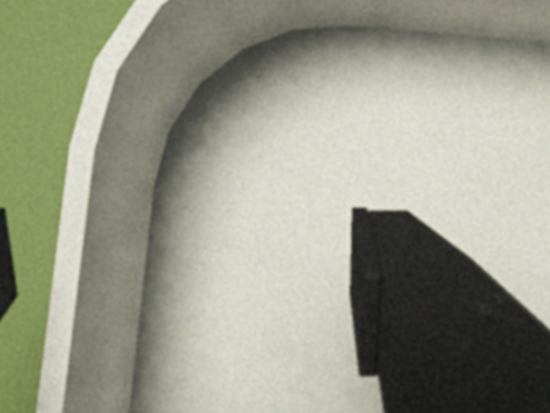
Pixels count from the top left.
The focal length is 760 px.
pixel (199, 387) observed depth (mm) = 166
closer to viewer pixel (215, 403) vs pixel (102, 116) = pixel (102, 116)
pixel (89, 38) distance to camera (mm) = 176
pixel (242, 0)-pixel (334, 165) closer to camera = pixel (242, 0)
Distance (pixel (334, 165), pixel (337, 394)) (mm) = 50
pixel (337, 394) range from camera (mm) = 165
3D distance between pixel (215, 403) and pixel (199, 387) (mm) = 5
